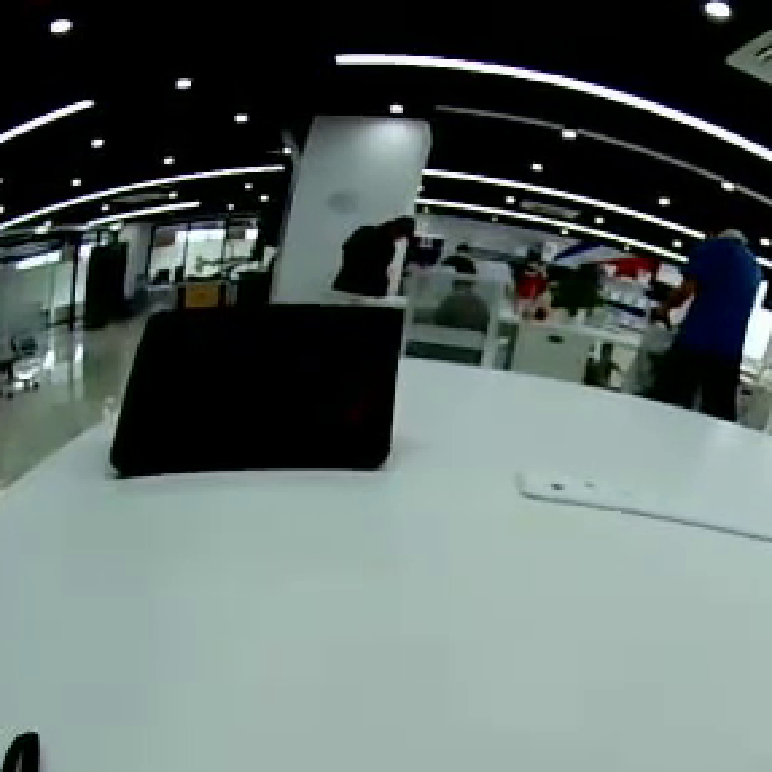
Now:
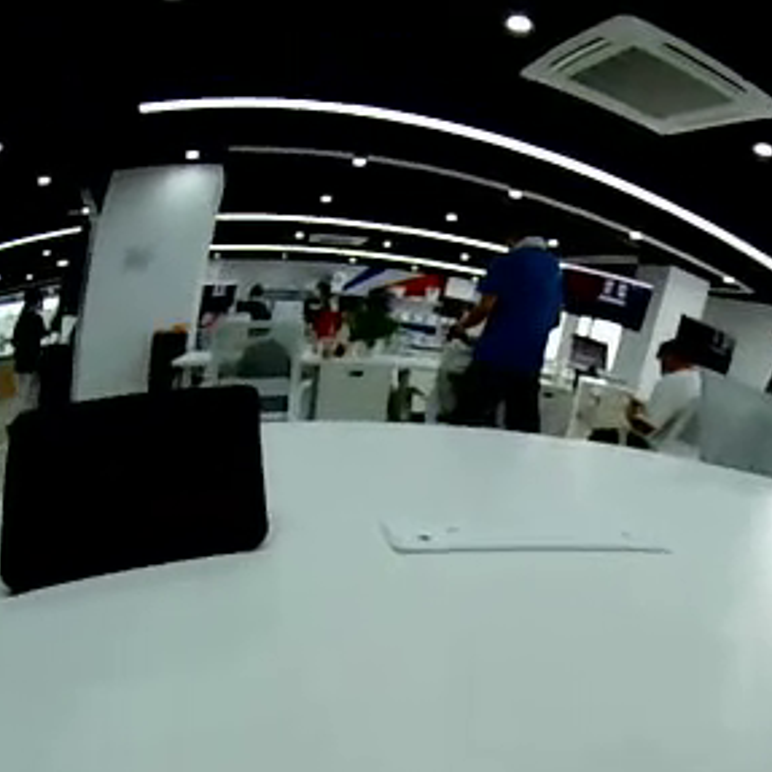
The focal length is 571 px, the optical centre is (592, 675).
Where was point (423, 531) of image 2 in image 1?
[558, 480]
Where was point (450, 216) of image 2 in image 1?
[663, 200]
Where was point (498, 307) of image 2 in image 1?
[698, 295]
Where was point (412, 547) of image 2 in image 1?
[542, 494]
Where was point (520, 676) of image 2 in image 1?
[608, 647]
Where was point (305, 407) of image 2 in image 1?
[499, 363]
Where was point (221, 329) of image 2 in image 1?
[423, 278]
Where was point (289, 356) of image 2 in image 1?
[488, 312]
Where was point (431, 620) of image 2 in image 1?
[532, 568]
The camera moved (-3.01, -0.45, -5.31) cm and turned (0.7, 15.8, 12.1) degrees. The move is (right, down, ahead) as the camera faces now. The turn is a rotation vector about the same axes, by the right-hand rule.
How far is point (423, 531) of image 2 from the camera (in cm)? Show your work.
Match in image 1: (558, 480)
Lens distortion: too large to triangulate
Depth by eye ≈ 47.9 cm
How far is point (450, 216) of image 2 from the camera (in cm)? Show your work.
Match in image 1: (663, 200)
Lens distortion: too large to triangulate
Depth by eye ≈ 485.8 cm
